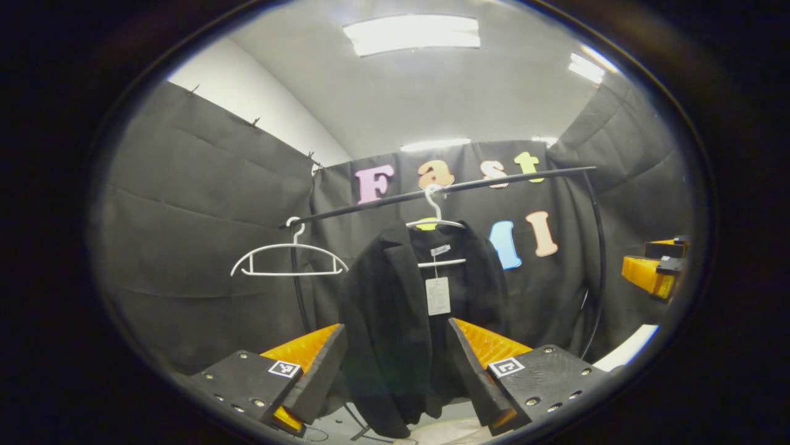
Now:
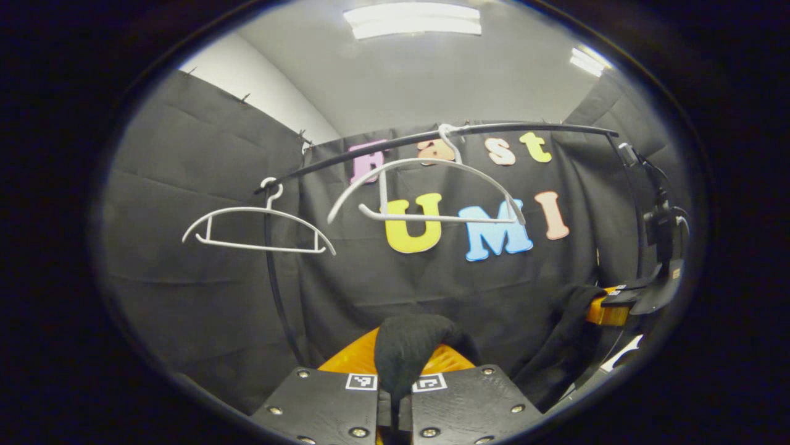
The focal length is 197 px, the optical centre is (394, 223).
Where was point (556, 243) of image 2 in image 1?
[545, 259]
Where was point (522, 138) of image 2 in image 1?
[517, 159]
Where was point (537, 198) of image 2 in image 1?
[528, 218]
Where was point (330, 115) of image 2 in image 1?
[337, 132]
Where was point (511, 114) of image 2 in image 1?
[510, 132]
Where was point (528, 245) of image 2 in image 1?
[517, 262]
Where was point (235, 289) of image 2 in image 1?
[258, 302]
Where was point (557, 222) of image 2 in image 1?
[546, 240]
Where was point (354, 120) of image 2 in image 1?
[360, 138]
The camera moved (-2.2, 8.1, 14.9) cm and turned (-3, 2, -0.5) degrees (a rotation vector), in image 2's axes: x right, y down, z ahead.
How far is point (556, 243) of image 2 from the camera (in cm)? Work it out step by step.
Same point in image 1: (545, 259)
Lens distortion: too large to triangulate
Depth by eye ≈ 78.6 cm
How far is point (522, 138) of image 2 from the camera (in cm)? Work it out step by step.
Same point in image 1: (517, 159)
Lens distortion: too large to triangulate
Depth by eye ≈ 100.9 cm
